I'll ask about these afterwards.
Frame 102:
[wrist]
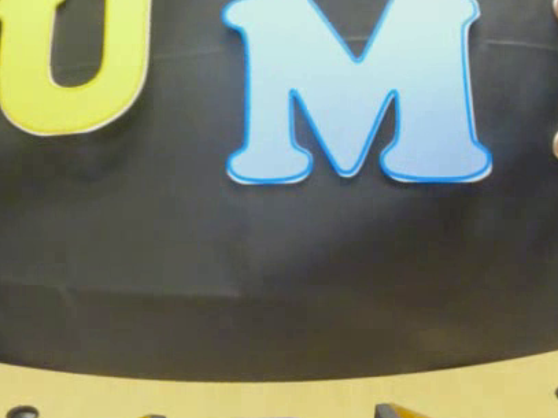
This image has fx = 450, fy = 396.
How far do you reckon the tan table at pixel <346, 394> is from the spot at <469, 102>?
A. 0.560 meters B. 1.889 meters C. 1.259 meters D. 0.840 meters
A

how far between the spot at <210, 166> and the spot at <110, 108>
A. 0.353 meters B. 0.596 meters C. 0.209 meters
C

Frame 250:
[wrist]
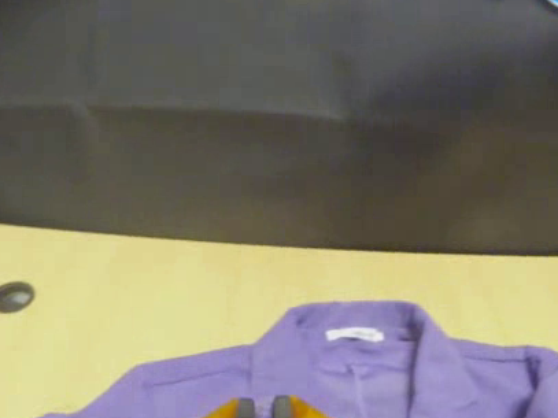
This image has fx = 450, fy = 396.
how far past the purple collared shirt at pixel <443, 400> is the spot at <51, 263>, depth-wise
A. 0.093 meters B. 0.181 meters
B

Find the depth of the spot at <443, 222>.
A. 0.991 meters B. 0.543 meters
B

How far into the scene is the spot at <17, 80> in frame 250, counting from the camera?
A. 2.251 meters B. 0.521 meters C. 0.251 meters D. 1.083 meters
B

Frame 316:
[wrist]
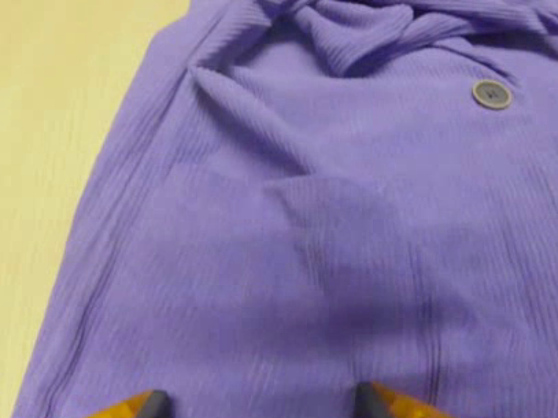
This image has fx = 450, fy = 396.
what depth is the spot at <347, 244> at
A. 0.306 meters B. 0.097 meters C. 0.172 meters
C

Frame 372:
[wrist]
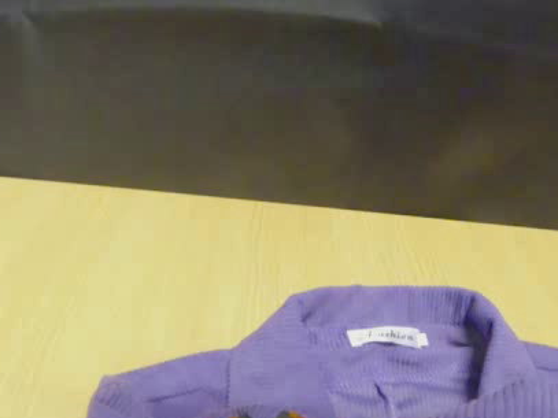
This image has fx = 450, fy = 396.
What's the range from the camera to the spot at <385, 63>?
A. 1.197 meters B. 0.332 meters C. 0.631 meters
B

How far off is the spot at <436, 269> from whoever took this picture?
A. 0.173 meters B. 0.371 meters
B

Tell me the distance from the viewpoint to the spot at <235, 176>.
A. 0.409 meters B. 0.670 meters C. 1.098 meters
A

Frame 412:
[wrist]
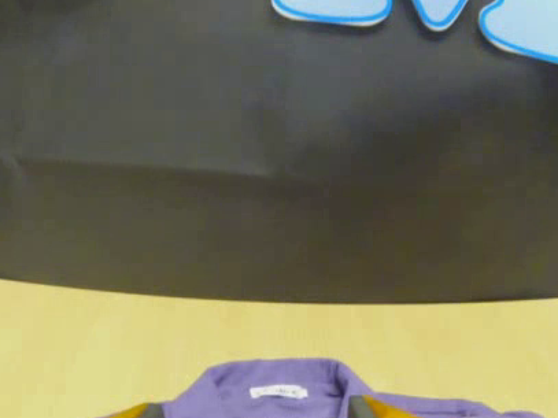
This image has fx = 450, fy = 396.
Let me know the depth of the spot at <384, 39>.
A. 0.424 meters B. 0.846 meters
A

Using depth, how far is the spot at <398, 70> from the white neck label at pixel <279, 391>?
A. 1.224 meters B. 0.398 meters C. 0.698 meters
B

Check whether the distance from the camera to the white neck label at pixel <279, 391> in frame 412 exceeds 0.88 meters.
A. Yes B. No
B

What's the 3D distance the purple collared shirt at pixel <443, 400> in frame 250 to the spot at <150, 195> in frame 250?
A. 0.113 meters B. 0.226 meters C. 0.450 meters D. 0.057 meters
C

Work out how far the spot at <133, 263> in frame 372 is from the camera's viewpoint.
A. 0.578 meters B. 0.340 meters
B

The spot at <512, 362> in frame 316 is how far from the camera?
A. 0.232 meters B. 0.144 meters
B

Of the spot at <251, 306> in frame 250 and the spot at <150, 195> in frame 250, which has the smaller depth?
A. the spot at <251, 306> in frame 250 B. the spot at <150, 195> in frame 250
A

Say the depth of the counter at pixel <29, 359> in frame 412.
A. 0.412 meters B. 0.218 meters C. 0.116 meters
A

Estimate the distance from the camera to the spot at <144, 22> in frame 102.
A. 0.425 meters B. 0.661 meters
B

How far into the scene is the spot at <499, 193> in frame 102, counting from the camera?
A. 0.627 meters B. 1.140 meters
A

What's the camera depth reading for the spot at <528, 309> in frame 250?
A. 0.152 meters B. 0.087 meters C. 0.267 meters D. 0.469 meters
D

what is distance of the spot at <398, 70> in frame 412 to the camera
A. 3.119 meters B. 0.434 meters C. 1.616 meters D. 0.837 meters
B

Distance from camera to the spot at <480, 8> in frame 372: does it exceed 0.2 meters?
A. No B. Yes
B

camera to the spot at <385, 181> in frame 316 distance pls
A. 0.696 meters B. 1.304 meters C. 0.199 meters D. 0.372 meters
C

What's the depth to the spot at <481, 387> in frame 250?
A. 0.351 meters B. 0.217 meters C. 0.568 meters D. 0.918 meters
A

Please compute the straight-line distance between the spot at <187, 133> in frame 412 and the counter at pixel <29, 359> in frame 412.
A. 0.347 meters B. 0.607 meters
A

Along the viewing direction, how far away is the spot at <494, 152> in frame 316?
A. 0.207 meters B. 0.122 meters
A

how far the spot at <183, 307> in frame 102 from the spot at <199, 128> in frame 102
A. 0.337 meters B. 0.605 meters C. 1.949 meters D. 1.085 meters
A

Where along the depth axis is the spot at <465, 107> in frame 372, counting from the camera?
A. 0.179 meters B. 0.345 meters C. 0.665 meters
B

